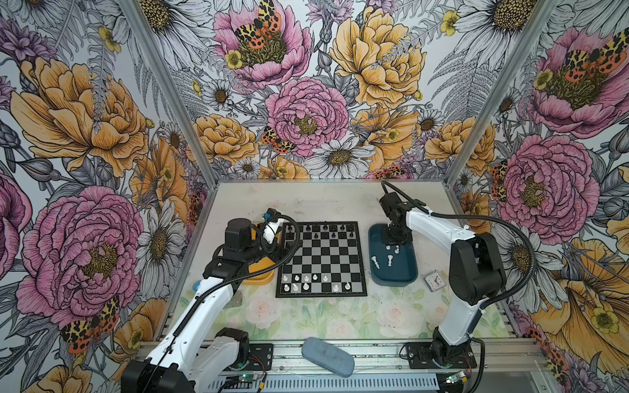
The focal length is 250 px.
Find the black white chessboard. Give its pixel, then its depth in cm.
(328, 263), 93.6 cm
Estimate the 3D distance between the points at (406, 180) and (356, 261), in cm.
57.1
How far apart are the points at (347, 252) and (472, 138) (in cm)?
72.4
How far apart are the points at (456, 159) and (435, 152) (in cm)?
11.5
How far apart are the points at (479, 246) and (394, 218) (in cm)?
23.1
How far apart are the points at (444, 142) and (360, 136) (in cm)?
38.2
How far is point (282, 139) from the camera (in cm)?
109.0
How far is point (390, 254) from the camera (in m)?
0.954
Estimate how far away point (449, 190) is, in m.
1.266
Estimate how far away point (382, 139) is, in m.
1.096
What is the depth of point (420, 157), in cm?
117.9
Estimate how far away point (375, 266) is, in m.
0.941
